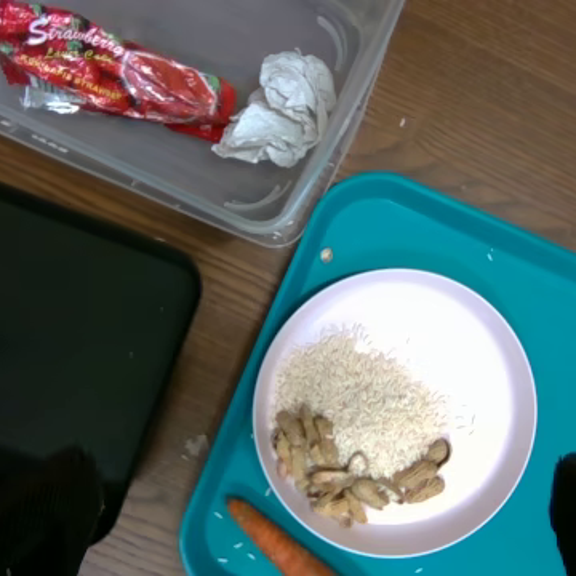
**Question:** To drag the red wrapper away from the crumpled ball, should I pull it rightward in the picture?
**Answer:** no

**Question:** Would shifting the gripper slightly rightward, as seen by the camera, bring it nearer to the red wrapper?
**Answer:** no

